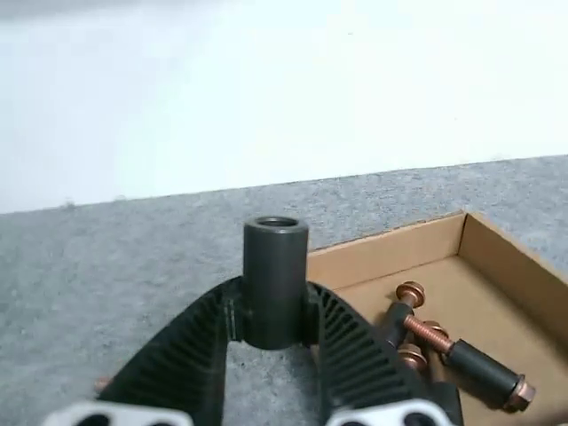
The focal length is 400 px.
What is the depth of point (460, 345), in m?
0.225
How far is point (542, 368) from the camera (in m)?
0.232
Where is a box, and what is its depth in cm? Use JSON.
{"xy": [382, 252], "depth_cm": 30.1}
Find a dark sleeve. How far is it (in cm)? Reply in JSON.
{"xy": [274, 280], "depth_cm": 11.2}
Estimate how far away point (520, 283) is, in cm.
26.9
